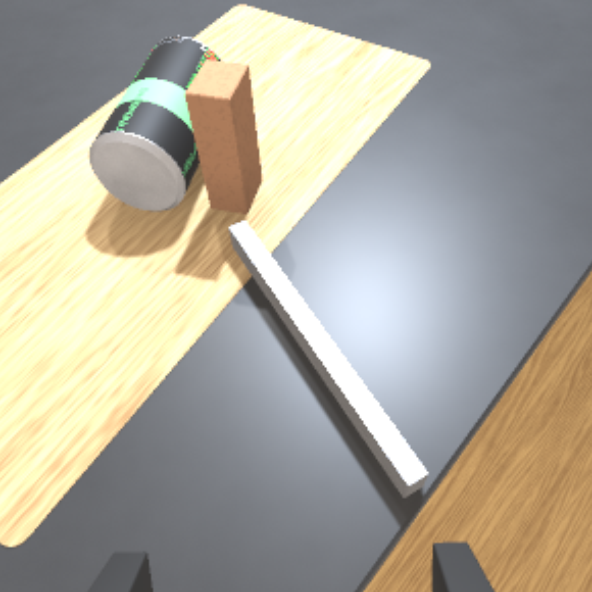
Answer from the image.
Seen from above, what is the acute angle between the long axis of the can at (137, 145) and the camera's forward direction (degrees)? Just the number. 16
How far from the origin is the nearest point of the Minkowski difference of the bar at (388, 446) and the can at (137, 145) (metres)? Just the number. 0.044
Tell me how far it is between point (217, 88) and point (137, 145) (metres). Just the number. 0.064
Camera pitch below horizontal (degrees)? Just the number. 52
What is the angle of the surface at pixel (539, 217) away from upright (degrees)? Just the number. 90
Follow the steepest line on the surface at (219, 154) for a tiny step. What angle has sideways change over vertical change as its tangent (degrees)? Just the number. 0
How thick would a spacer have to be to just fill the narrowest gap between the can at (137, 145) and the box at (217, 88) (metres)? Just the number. 0.010
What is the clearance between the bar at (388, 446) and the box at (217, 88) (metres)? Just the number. 0.024
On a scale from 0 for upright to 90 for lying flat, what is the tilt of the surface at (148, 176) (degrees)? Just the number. 0
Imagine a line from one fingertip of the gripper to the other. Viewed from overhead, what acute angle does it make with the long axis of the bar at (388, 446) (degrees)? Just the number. 61
